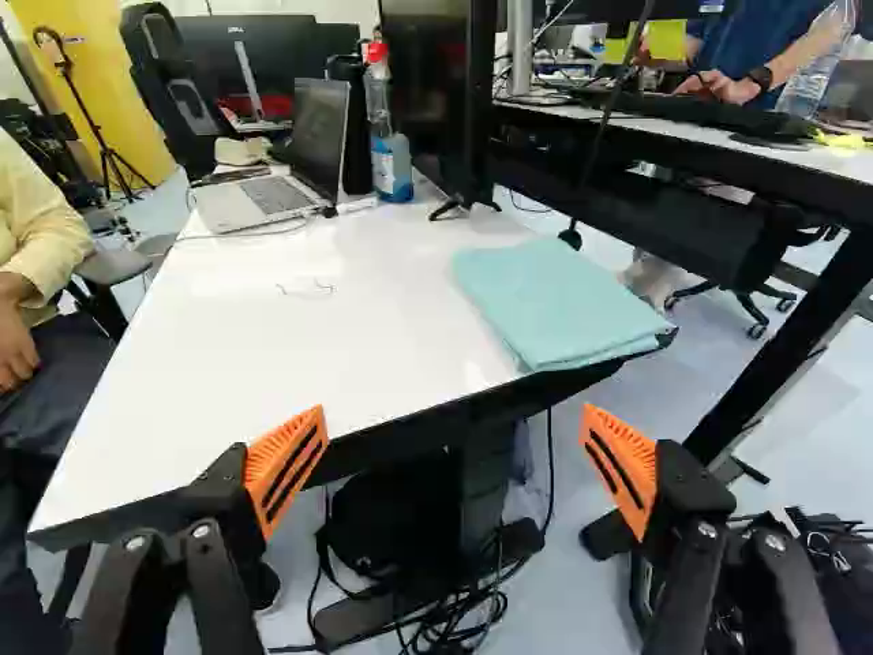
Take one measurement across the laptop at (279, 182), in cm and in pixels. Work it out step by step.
Physical size ≈ 30.3 cm
Opposite edges: (235, 231), (347, 109)
Size in the image = sqrt((347 - 235)^2 + (231 - 109)^2) = 166 px
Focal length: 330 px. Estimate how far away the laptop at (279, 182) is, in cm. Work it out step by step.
Distance = focal length * physical size / size in the image = 330 * 30.3 / 166 = 60.2 cm
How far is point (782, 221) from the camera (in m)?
0.365
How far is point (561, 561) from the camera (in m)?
0.859
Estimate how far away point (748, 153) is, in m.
0.350
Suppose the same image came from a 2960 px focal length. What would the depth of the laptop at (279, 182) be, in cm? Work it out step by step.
Distance = focal length * physical size / size in the image = 2960 * 30.3 / 166 = 540.3 cm
